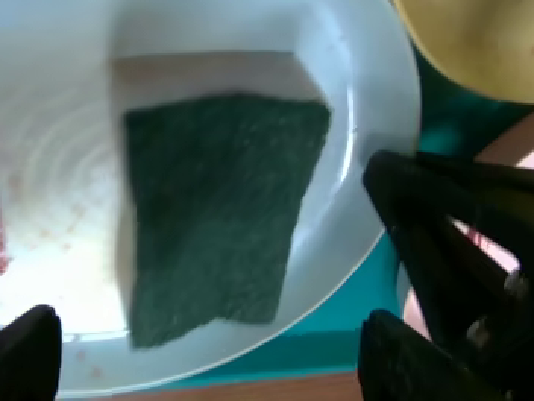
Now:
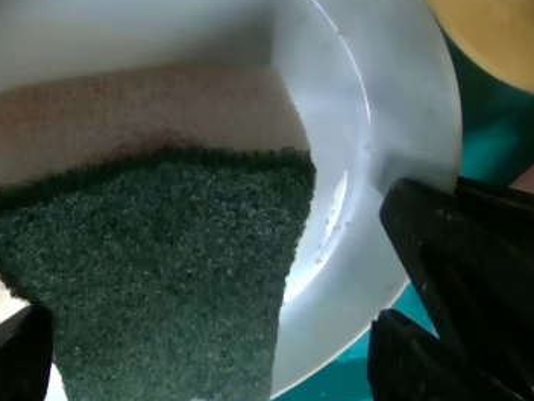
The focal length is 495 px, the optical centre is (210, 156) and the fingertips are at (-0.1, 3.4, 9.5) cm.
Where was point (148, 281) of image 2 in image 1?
[209, 195]
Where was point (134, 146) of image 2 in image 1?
[216, 89]
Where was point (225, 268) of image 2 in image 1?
[262, 187]
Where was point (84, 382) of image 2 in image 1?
[150, 277]
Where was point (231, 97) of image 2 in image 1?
[275, 69]
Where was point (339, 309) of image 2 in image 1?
[325, 264]
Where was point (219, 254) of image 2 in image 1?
[260, 175]
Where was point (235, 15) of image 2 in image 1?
[275, 22]
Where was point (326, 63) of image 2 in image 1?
[331, 60]
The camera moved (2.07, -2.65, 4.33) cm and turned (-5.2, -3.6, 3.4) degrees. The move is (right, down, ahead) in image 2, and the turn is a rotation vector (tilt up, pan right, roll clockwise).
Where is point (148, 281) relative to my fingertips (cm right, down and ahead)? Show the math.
In image 1: (209, 195)
Lens distortion: small
With the camera's turn undone = (209, 195) rotated by (5.2, 3.6, -3.4) degrees = (241, 149)
Shift in y = 149 - 281 = -132 px
Pixels from centre = 149 - 156 = -7 px
Depth = (focal length · move down - pixels from centre · move ahead) / shift = (495 · (-2.65) - (-7) · 4.33) / (-132) = (-1311.75 - (-30.31)) / (-132) = -1281.44 / (-132) = 9.7 cm
Right of the camera = (x - centre x) · depth / focal length = (148 - 210) · 9.7 / 495 = -1.2 cm
Down from the camera = (y - centre y) · depth / focal length = (281 - 156) · 9.7 / 495 = 2.4 cm
From the fingertips = (right, down, depth) - fingertips = (-1.2, 2.4, 9.7) - (-0.1, 3.4, 9.5) = (-1.1, -1.0, 0.2) cm
Between the fingers? maybe
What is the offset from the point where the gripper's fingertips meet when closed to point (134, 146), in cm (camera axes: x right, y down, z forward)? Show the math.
In image 1: (216, 89)
Lens distortion: small
With the camera's turn undone = (216, 89) rotated by (5.2, 3.6, -3.4) degrees = (242, 41)
Shift in x = 242 - 134 = 108 px
Pixels from centre = 242 - 210 = 32 px
Depth = (focal length · move right - pixels from centre · move ahead) / shift = (495 · 2.07 - 32 · 4.33) / 108 = (1024.65 - 138.56) / 108 = 886.09 / 108 = 8.2 cm
Right of the camera = (x - centre x) · depth / focal length = (134 - 210) · 8.2 / 495 = -1.3 cm
Down from the camera = (y - centre y) · depth / focal length = (146 - 156) · 8.2 / 495 = -0.2 cm
From the fingertips = (right, down, depth) - fingertips = (-1.3, -0.2, 8.2) - (-0.1, 3.4, 9.5) = (-1.2, -3.6, -1.3) cm
Between the fingers? no
